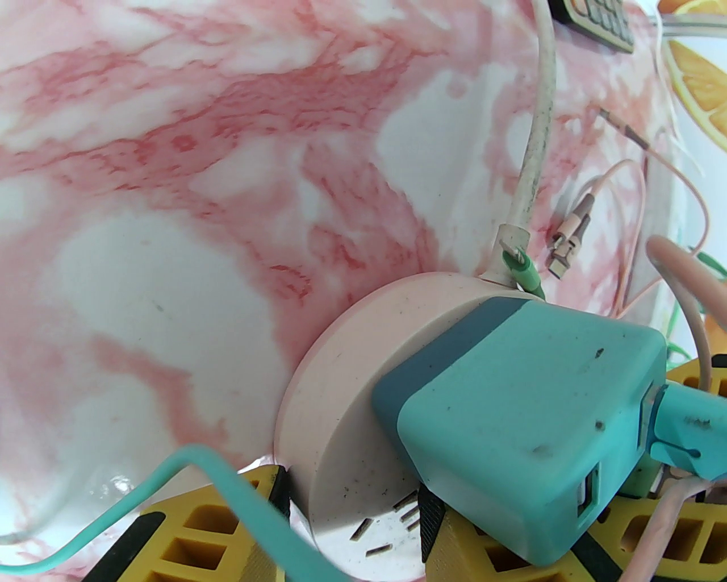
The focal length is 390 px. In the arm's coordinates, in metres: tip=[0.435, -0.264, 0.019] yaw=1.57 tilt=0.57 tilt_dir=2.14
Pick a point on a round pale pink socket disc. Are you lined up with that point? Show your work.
Round pale pink socket disc: at (342, 365)
Going straight down, the gripper lands at: (332, 469)
Error right in the image ≈ 0.004 m
Error up in the image ≈ 0.029 m
Image right, in the arm's axes = (cos(yaw), sin(yaw)) = (cos(1.57), sin(1.57)) = (0.001, 1.000)
Image up, in the arm's axes = (-sin(yaw), cos(yaw)) = (-1.000, 0.001)
Move = error right · image right + error up · image up = 0.004 · (0.001, 1.000) + 0.029 · (-1.000, 0.001) = (-0.029, 0.004) m
Target = tip + move = (0.435, -0.264) + (-0.029, 0.004) = (0.406, -0.260) m
Distance to move = √((-0.029)² + 0.004²) = 0.029 m
Lined up (within 0.02 m)? 0.029 ≥ 0.02, so no
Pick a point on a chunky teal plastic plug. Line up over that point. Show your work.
Chunky teal plastic plug: at (528, 410)
Going straight down, the gripper lands at: (332, 469)
Error right in the image ≈ 0.010 m
Error up in the image ≈ 0.035 m
Image right, in the arm's axes = (cos(yaw), sin(yaw)) = (cos(1.57), sin(1.57)) = (0.001, 1.000)
Image up, in the arm's axes = (-sin(yaw), cos(yaw)) = (-1.000, 0.001)
Move = error right · image right + error up · image up = 0.010 · (0.001, 1.000) + 0.035 · (-1.000, 0.001) = (-0.035, 0.010) m
Target = tip + move = (0.435, -0.264) + (-0.035, 0.010) = (0.400, -0.254) m
Distance to move = √((-0.035)² + 0.010²) = 0.036 m
Lined up already (within 0.02 m)? 0.036 ≥ 0.02, so no
